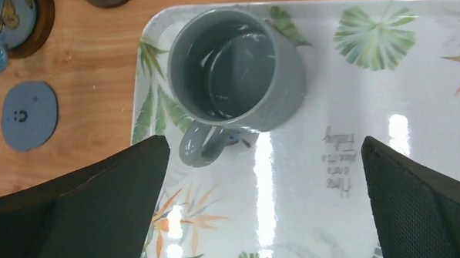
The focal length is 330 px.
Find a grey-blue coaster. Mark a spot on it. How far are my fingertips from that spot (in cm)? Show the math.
Where the fingertips would meet: pixel (261, 145), depth: about 14.9 cm
Grey-blue coaster: pixel (28, 119), depth: about 39.7 cm
Ahead = object depth - fingertip depth = 39.7 - 14.9 = 24.8 cm
Right of the fingertips: about -29.2 cm
Down from the fingertips: about 0.2 cm
Total distance = sqrt(ahead^2 + right^2 + down^2) = sqrt(24.8^2 + (-29.2)^2 + 0.2^2) = 38.3 cm
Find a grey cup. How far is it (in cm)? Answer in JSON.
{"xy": [237, 81], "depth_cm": 32.9}
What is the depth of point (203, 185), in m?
0.34
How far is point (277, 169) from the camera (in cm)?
31.8
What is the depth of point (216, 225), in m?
0.33
